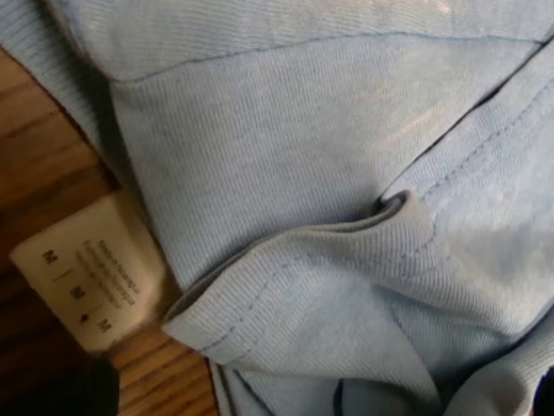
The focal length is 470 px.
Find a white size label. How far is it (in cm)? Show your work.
Location: (95, 272)
Endpoints: (64, 218), (133, 333)
Size in the image = sqrt((133 - 64)^2 + (333 - 218)^2) = 134 px
Real size ≈ 2.7 cm
Depth = focal length * real size / size in the image = 470 * 2.7 / 134 = 9.5 cm
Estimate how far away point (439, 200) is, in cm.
11.9
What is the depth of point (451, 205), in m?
0.121
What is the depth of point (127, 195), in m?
0.094
